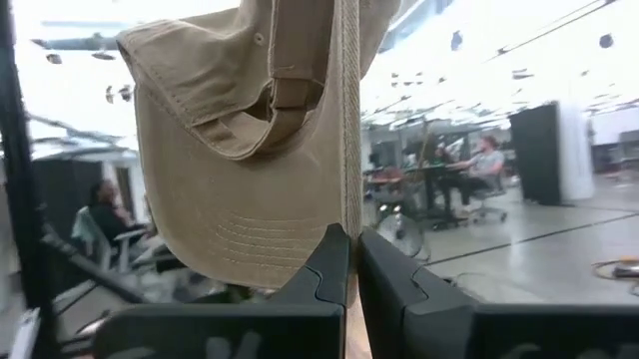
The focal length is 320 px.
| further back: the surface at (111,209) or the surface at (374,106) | The surface at (374,106). |
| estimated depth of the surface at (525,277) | 2.81 metres. |
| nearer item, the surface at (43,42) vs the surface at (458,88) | The surface at (43,42). |
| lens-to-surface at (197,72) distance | 0.17 metres. |
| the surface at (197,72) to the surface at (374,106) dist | 4.98 metres. |
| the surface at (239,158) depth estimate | 0.17 metres. |
